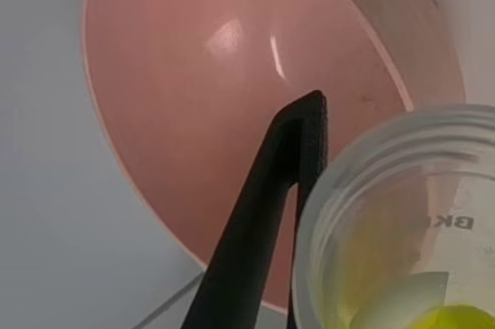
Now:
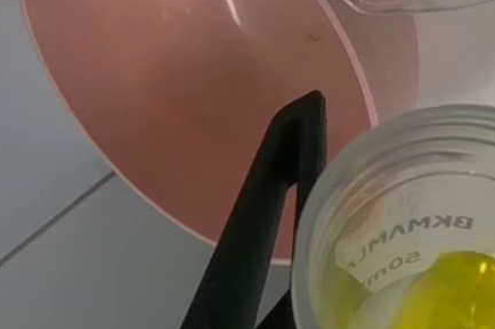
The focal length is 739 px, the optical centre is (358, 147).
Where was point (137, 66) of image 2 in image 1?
[200, 141]
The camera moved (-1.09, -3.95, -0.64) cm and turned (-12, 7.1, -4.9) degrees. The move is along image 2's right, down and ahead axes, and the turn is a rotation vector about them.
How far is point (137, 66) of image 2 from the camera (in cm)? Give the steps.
In image 1: (200, 141)
Lens distortion: small
Corrected for the turn = (200, 141) rotated by (12, -7.1, 4.9) degrees = (103, -38)
Parallax in y = -38 - 66 = -104 px
Pixels from centre = -38 - 147 = -185 px
Depth = (focal length * move down - pixels from centre * move ahead) / parallax = (739 * (-3.95) - (-185) * (-0.64)) / (-104) = (-2919.05 - 118.4) / (-104) = -3037.45 / (-104) = 29.2 cm
